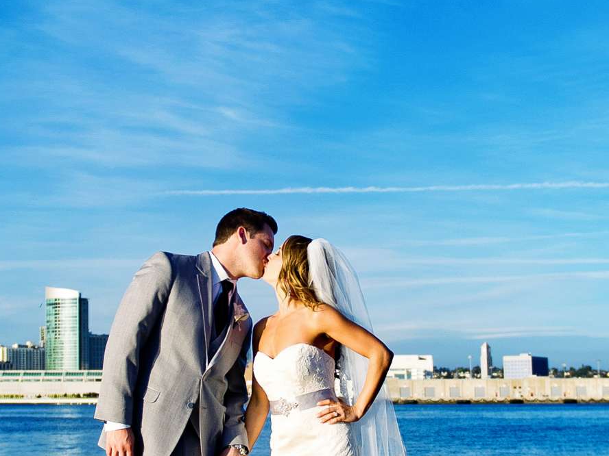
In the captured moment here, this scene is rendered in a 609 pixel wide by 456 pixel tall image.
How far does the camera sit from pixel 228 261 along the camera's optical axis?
4.58 meters

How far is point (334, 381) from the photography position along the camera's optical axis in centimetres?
458

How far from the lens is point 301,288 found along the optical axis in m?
4.53

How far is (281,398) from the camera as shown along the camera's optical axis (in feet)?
14.7

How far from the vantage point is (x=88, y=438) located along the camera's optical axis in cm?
6004

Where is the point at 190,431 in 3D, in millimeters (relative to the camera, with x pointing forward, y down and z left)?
(4385, 838, 466)

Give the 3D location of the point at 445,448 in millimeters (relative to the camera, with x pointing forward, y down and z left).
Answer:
(51219, 10606, -6754)

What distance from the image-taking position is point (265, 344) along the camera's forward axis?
464cm

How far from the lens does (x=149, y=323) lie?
4.41m

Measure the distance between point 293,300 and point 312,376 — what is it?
0.33m

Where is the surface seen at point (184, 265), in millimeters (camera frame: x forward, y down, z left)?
(4496, 160, 504)

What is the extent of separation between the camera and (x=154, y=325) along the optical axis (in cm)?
443

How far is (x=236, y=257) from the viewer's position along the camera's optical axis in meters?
4.57
